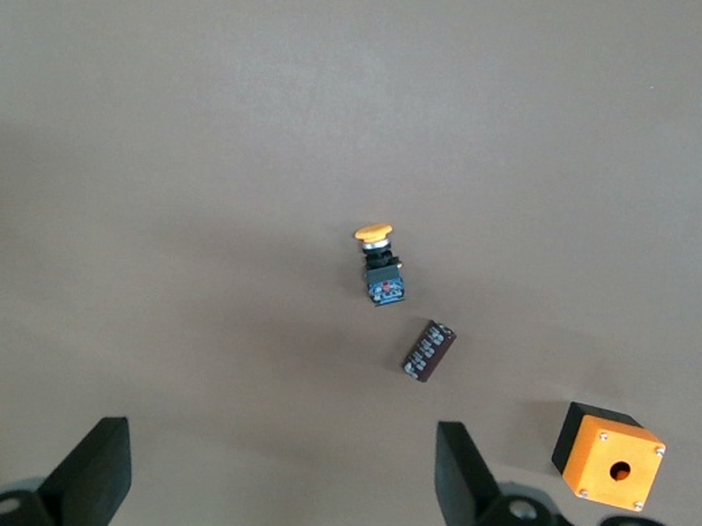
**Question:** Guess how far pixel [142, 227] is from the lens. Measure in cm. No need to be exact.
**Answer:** 55

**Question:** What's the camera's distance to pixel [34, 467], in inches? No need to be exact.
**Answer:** 24

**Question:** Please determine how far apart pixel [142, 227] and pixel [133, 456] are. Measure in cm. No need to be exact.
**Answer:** 27

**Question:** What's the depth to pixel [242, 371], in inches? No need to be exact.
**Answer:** 23

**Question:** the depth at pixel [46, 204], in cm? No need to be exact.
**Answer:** 54

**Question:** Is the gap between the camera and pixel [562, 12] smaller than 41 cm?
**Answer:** No.

